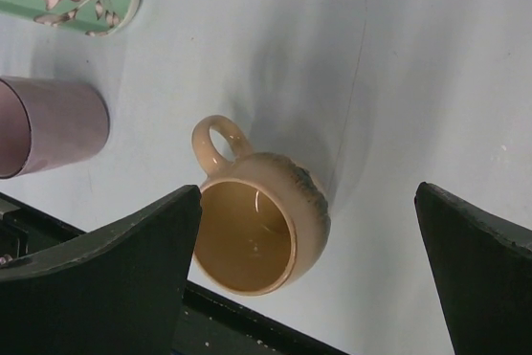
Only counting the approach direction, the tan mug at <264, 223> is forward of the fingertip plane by 0.071 meters.
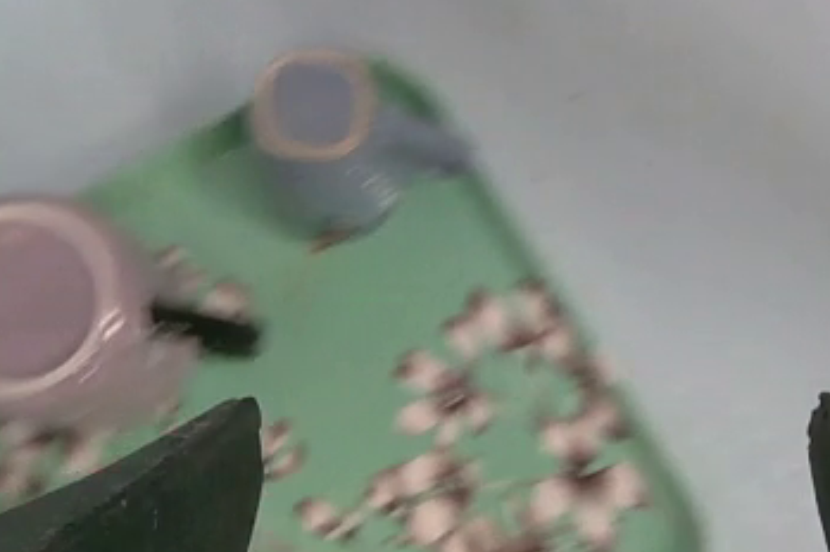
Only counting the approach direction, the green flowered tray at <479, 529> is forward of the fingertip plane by 0.111 meters.
